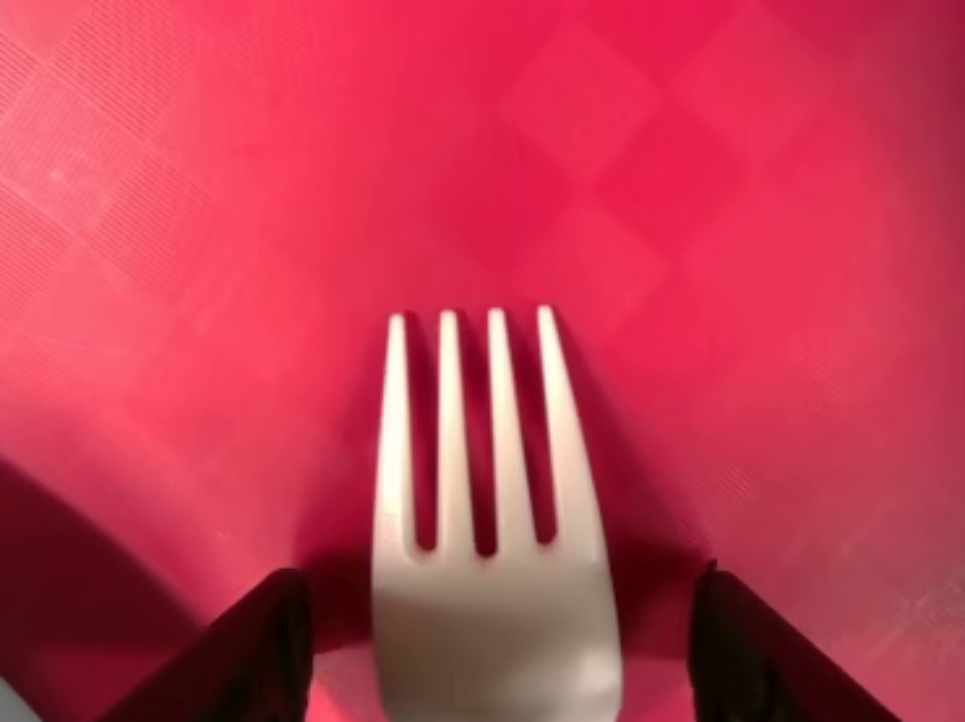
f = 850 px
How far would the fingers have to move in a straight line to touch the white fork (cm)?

0.7 centimeters

